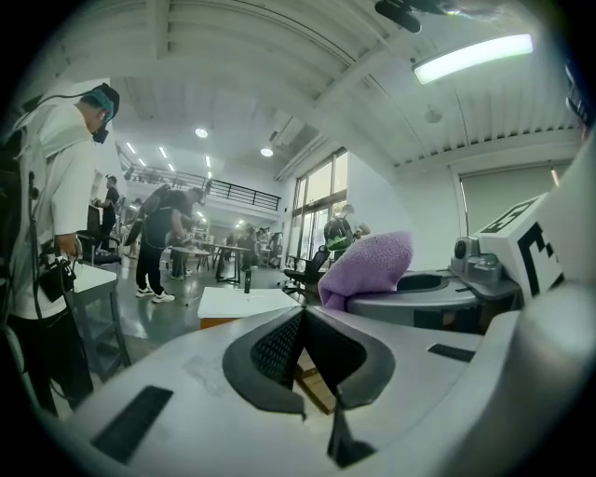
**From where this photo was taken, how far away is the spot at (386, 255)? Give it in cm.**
Roughly 10.3 cm from the viewpoint.

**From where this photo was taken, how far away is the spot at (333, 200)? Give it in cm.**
Roughly 413.4 cm from the viewpoint.

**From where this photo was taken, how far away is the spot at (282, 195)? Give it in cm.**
Roughly 672.7 cm from the viewpoint.

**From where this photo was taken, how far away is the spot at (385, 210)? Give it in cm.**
Roughly 239.8 cm from the viewpoint.

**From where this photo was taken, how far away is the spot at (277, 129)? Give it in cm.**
Roughly 416.3 cm from the viewpoint.

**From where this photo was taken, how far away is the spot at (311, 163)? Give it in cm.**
Roughly 532.8 cm from the viewpoint.

